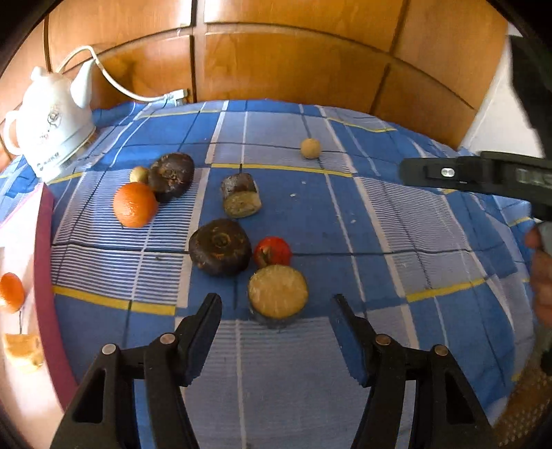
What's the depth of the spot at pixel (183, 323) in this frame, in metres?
0.084
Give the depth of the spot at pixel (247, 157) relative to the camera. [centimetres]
22.7
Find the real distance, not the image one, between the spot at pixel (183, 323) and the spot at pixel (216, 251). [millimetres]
55
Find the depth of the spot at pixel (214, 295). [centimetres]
10.7
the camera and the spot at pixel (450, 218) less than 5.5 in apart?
No.
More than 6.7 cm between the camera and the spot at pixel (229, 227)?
Yes.
